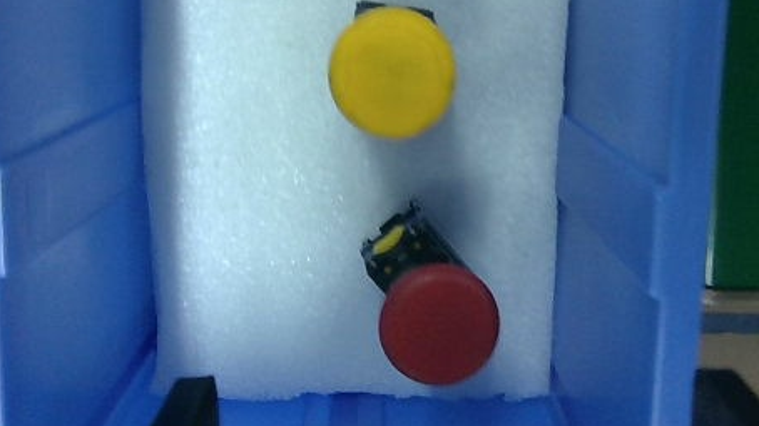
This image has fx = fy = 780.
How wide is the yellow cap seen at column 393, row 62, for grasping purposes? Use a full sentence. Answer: To grasp the yellow cap seen at column 393, row 62, the gripper must open about 37 mm.
